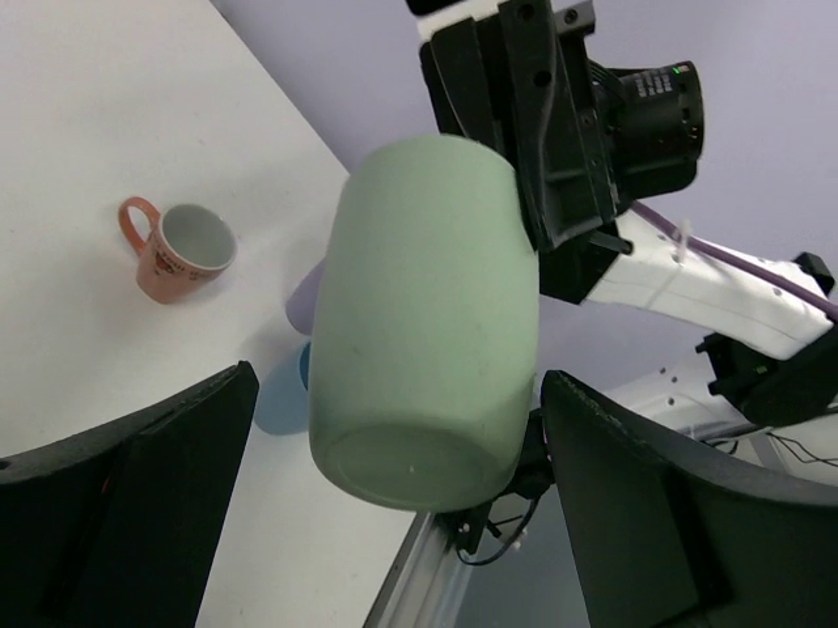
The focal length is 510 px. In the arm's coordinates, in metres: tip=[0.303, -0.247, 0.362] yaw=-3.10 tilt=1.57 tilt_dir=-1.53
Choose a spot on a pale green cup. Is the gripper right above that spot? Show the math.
Pale green cup: pixel (426, 334)
Going straight down, the gripper lands at: (396, 378)
Offset right in the picture ≈ -0.012 m (measured in the arm's xy plane; from this camera angle, the point appears right of the landing spot)
Offset up in the picture ≈ -0.004 m
Picture right, in the arm's axes = (cos(yaw), sin(yaw)) = (cos(-3.10), sin(-3.10)) = (-0.999, -0.042)
Picture up, in the arm's axes = (-sin(yaw), cos(yaw)) = (0.042, -0.999)
Move = offset right · picture right + offset up · picture up = -0.012 · (-0.999, -0.042) + (-0.004) · (0.042, -0.999) = (0.012, 0.005) m
Goal = tip + move = (0.303, -0.247) + (0.012, 0.005) = (0.315, -0.242) m
Distance to move = √(0.012² + 0.005²) = 0.013 m
Lined up (within 0.02 m)? 0.013 < 0.02, so yes
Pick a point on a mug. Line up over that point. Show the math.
Mug: pixel (202, 241)
Going straight down, the gripper lands at: (396, 378)
Offset right in the picture ≈ -0.016 m
Offset up in the picture ≈ 0.277 m
Picture right, in the arm's axes = (cos(yaw), sin(yaw)) = (cos(-3.10), sin(-3.10)) = (-0.999, -0.042)
Picture up, in the arm's axes = (-sin(yaw), cos(yaw)) = (0.042, -0.999)
Move = offset right · picture right + offset up · picture up = -0.016 · (-0.999, -0.042) + 0.277 · (0.042, -0.999) = (0.028, -0.276) m
Goal = tip + move = (0.303, -0.247) + (0.028, -0.276) = (0.331, -0.523) m
Distance to move = √(0.028² + (-0.276)²) = 0.277 m
Lined up to begin with (within 0.02 m)? 0.277 ≥ 0.02, so no
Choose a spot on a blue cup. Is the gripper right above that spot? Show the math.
Blue cup: pixel (280, 415)
Going straight down, the gripper lands at: (396, 378)
Offset right in the picture ≈ 0.108 m (measured in the arm's xy plane; from this camera angle, the point appears left of the landing spot)
Offset up in the picture ≈ 0.149 m (measured in the arm's xy plane; from this camera angle, the point appears below the landing spot)
Picture right, in the arm's axes = (cos(yaw), sin(yaw)) = (cos(-3.10), sin(-3.10)) = (-0.999, -0.042)
Picture up, in the arm's axes = (-sin(yaw), cos(yaw)) = (0.042, -0.999)
Move = offset right · picture right + offset up · picture up = 0.108 · (-0.999, -0.042) + 0.149 · (0.042, -0.999) = (-0.102, -0.153) m
Goal = tip + move = (0.303, -0.247) + (-0.102, -0.153) = (0.201, -0.400) m
Distance to move = √((-0.102)² + (-0.153)²) = 0.184 m
Lined up (within 0.02 m)? 0.184 ≥ 0.02, so no
